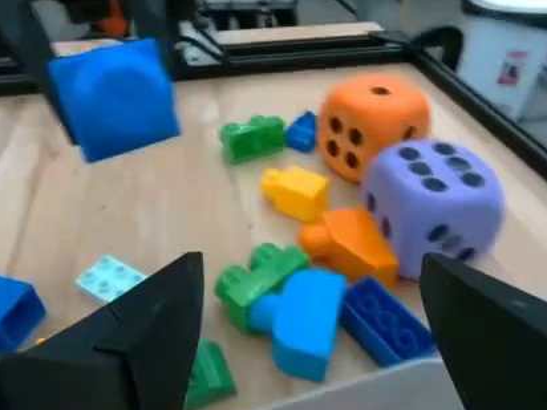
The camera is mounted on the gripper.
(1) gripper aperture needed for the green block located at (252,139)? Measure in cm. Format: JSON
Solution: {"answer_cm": 3.8}
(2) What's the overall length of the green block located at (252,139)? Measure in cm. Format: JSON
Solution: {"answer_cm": 6.5}
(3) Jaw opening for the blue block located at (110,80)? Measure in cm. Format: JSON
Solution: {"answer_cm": 2.8}
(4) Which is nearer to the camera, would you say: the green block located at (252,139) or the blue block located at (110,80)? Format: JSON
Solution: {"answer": "blue block"}
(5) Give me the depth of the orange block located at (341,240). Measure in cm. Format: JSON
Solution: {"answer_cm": 31.6}
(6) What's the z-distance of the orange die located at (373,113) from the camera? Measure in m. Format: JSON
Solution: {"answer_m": 0.368}
